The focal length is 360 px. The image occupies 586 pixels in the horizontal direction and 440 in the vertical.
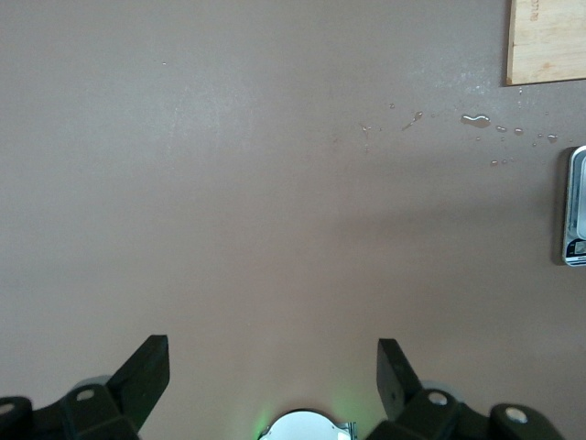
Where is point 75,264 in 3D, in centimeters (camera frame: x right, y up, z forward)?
(-39.3, -7.2, 62.8)

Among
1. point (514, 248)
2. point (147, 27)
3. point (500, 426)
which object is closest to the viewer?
point (500, 426)

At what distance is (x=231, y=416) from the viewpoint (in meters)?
0.706

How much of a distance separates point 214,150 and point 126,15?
0.234 meters

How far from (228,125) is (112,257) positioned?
312 millimetres

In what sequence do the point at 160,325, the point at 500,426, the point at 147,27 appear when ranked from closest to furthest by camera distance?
the point at 500,426 < the point at 147,27 < the point at 160,325

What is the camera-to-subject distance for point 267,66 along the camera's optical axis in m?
0.544

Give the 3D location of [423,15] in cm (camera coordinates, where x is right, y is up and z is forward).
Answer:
(19.0, 31.1, 52.4)

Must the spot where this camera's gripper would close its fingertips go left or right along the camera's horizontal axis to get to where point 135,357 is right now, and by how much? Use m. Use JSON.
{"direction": "left", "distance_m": 0.049}

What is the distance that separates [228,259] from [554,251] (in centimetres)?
57.1

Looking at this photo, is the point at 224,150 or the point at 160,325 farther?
the point at 160,325

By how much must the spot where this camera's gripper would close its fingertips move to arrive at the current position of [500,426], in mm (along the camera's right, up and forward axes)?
(65, 8, -70)

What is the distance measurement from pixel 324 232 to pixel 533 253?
36.9 cm

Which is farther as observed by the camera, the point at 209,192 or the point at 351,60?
the point at 209,192

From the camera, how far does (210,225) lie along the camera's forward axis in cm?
60.8

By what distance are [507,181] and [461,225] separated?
0.102 metres

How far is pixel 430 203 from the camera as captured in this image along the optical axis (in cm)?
59.6

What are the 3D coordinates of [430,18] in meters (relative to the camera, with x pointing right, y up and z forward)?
(0.201, 0.306, 0.525)

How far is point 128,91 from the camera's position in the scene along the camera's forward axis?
0.554 m

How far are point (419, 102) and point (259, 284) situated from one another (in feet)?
1.326

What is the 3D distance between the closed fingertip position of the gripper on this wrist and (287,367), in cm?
55.3

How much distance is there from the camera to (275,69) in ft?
1.789

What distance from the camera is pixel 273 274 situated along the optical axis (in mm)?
630

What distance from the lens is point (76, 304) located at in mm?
647

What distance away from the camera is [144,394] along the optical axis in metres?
0.129

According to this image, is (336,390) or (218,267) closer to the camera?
(218,267)

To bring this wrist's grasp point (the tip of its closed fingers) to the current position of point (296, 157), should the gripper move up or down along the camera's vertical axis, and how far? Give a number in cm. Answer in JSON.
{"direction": "up", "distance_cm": 17.1}
